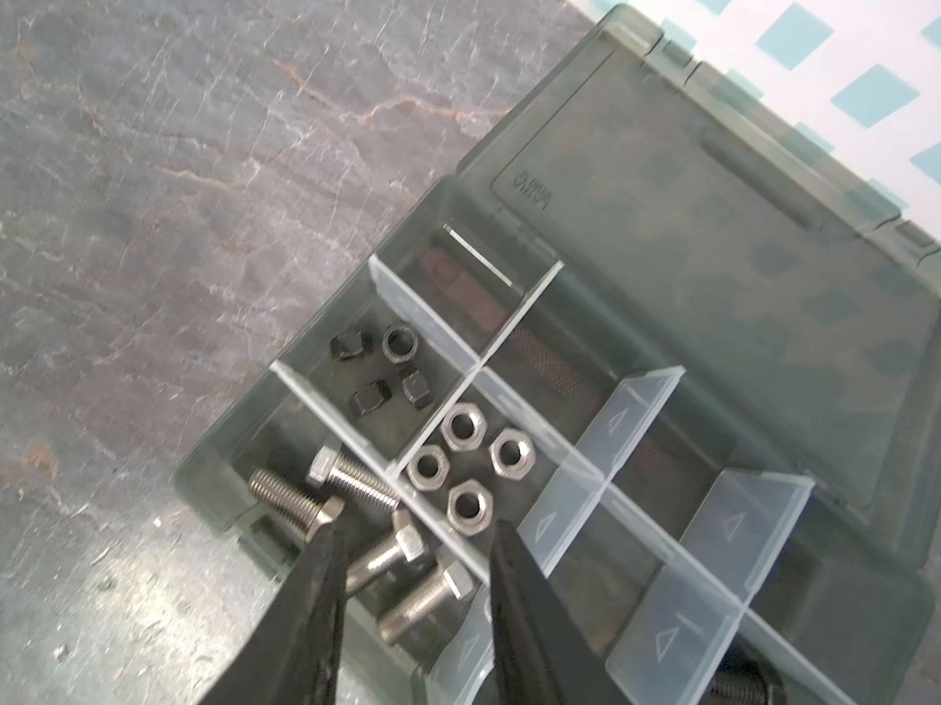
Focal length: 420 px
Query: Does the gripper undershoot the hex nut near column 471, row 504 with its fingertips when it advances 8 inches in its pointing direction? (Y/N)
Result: N
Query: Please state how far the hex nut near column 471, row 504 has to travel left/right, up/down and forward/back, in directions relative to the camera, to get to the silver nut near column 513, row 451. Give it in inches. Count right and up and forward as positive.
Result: +1.0, +1.0, +0.2
